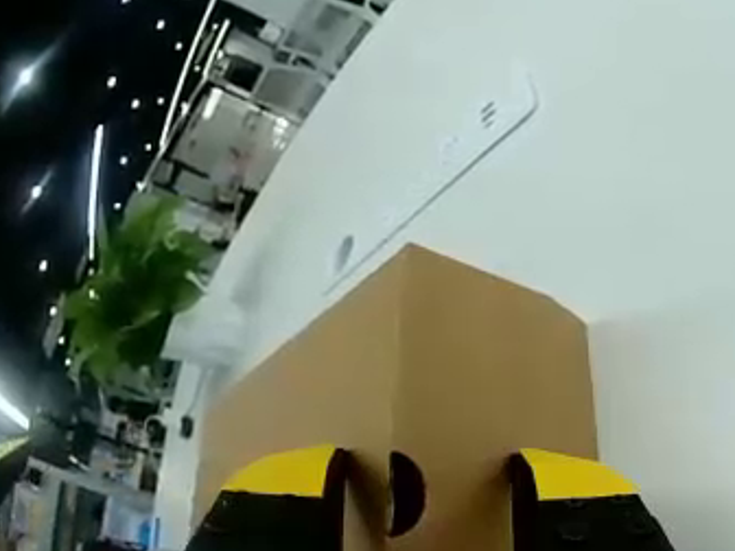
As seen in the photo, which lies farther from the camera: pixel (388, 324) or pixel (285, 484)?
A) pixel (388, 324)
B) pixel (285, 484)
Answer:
A
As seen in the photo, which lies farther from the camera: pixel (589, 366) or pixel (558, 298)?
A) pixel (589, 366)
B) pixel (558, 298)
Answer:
B
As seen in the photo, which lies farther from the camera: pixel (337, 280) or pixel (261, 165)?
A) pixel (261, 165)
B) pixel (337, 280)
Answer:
A
